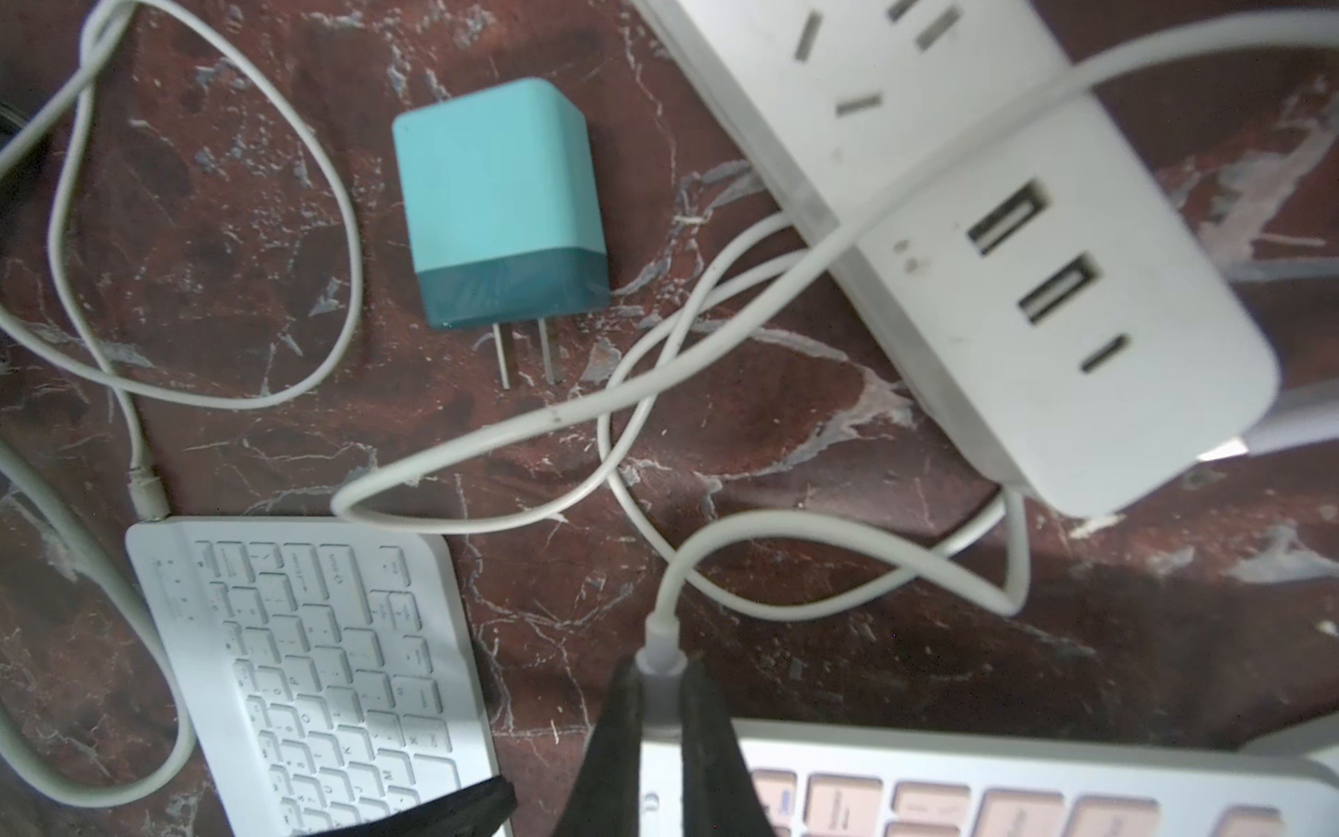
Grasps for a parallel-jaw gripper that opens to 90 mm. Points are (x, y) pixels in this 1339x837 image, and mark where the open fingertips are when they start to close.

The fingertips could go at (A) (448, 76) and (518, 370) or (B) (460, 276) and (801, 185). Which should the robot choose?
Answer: A

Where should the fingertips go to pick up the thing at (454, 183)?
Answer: [[524, 59], [537, 361]]

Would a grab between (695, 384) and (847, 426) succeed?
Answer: No

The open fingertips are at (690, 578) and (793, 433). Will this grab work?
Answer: Yes

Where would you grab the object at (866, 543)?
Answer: [[689, 589], [831, 449]]

